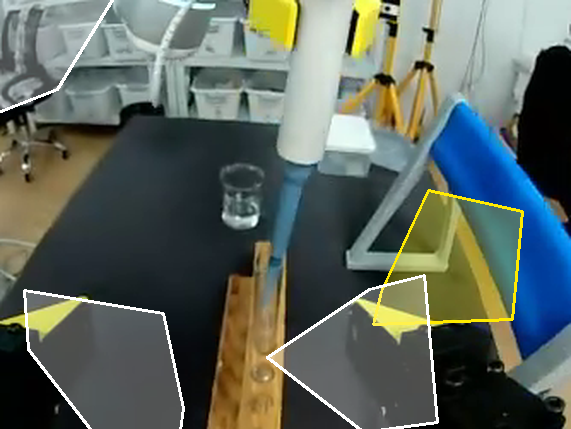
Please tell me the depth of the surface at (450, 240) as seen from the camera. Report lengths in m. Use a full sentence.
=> The distance between the lens and the surface at (450, 240) is 0.486 metres.
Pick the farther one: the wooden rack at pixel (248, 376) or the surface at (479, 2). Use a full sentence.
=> Comparing the wooden rack at pixel (248, 376) with the surface at (479, 2), the object at greater depth is the surface at (479, 2).
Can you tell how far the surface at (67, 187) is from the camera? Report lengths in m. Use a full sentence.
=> From the viewpoint of this photo, the surface at (67, 187) is 1.711 metres away.
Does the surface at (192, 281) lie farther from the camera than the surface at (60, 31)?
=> Nope
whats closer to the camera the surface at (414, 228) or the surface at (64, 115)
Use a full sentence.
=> Out of the surface at (414, 228) and the surface at (64, 115), closest to the camera is the surface at (414, 228).
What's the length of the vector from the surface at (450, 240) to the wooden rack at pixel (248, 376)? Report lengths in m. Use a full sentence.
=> In the real scene, the surface at (450, 240) and the wooden rack at pixel (248, 376) are separated by 0.344 metres, point to point.
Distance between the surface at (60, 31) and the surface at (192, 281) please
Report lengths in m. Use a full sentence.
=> From the surface at (60, 31) to the surface at (192, 281) it is 2.178 metres.
